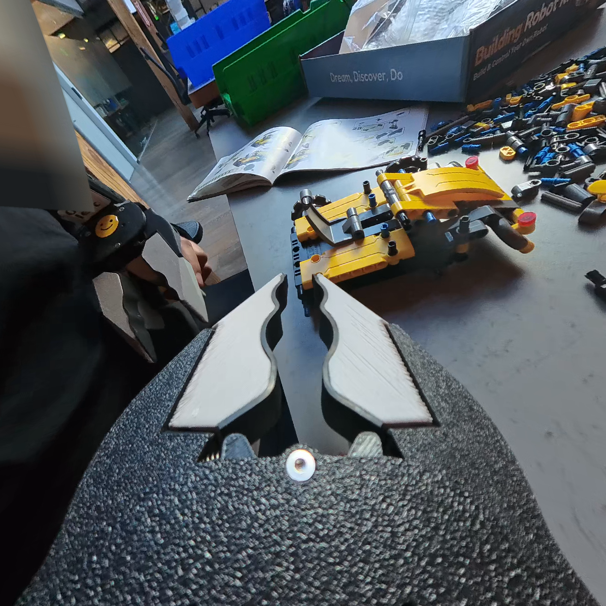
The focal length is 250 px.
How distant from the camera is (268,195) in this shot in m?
0.338

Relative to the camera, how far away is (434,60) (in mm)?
269

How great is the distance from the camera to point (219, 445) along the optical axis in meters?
0.062

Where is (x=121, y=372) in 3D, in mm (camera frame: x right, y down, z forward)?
(-174, 67, 243)

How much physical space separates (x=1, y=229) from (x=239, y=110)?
47.2 centimetres

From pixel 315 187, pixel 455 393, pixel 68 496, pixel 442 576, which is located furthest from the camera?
pixel 315 187

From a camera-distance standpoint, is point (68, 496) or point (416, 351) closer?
point (416, 351)

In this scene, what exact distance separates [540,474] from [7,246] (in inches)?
14.85

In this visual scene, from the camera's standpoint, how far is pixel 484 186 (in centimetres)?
15.2

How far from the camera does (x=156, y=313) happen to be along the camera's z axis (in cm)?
27.2

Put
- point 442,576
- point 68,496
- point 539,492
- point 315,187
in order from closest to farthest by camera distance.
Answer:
point 442,576
point 539,492
point 68,496
point 315,187

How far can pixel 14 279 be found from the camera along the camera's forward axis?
20.6 cm

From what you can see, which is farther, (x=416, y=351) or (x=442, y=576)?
(x=416, y=351)

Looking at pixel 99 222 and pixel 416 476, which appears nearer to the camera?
pixel 416 476

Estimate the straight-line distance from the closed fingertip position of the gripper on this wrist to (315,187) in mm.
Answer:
195

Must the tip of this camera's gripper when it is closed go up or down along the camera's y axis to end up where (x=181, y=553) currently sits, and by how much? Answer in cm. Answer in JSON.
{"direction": "down", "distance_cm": 5.4}

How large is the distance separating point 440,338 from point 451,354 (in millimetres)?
11

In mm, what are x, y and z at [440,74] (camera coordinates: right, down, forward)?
(147, -245, 272)

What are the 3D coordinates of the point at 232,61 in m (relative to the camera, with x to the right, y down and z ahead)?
(-0.172, -0.588, 0.618)

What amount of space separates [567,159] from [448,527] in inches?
10.42

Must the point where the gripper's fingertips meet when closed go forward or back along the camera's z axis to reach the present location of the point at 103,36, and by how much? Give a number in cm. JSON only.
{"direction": "forward", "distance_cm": 442.4}

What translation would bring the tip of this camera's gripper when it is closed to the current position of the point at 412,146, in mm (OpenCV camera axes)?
(118, -153, 119)

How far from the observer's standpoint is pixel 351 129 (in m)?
0.346

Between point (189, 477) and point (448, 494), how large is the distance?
49 mm

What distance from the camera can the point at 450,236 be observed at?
0.487 feet

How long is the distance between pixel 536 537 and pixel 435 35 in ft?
1.739

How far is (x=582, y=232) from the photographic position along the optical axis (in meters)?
0.153
